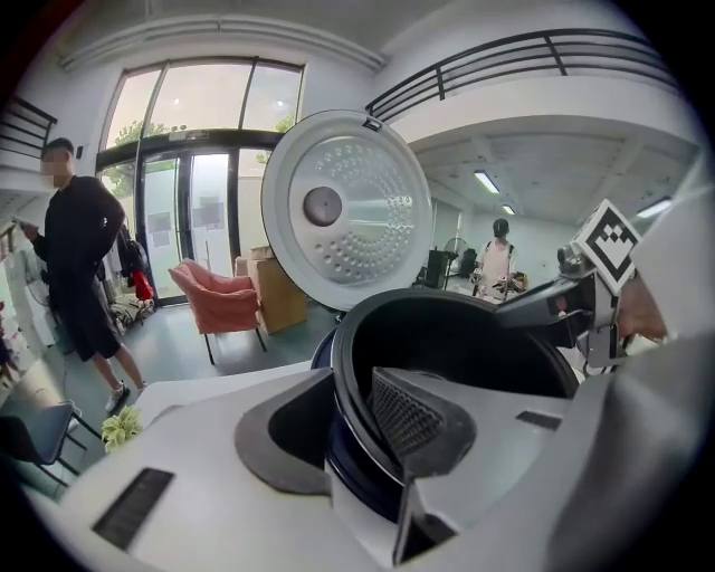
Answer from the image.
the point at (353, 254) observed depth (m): 0.2
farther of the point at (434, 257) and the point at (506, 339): point at (434, 257)
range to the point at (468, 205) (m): 5.2
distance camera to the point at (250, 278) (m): 1.7
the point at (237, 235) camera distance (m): 2.3
